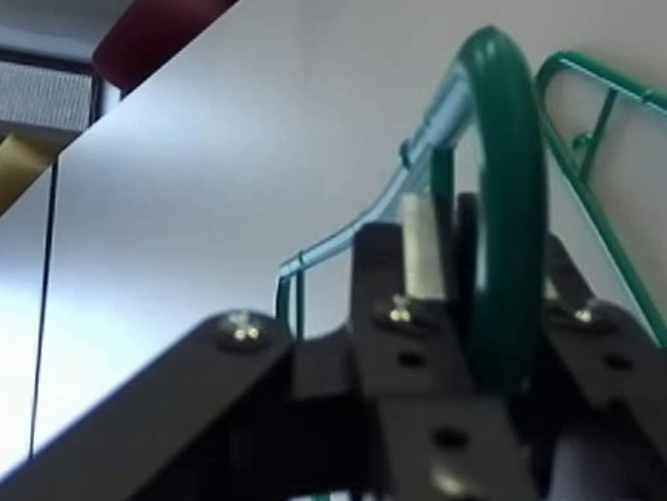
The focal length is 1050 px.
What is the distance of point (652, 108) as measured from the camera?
0.515 meters

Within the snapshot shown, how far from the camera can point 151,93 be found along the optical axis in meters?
1.250

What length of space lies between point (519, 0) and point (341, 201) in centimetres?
23.2

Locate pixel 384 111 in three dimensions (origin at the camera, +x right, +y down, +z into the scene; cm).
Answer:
(3.6, -10.0, 75.5)

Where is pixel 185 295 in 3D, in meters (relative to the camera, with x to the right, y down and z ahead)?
(-0.151, 0.044, 1.073)

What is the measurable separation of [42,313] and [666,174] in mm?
1268

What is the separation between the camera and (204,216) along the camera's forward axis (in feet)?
3.449

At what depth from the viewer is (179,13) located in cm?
117.4

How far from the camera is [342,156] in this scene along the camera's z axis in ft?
2.630

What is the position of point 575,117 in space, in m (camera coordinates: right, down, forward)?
(0.128, -0.072, 0.571)

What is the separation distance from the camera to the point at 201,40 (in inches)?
43.74

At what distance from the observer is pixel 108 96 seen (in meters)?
3.801

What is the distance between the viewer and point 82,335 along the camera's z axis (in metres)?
1.399

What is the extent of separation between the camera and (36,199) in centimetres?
175.8

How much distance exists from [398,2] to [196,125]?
39.7cm
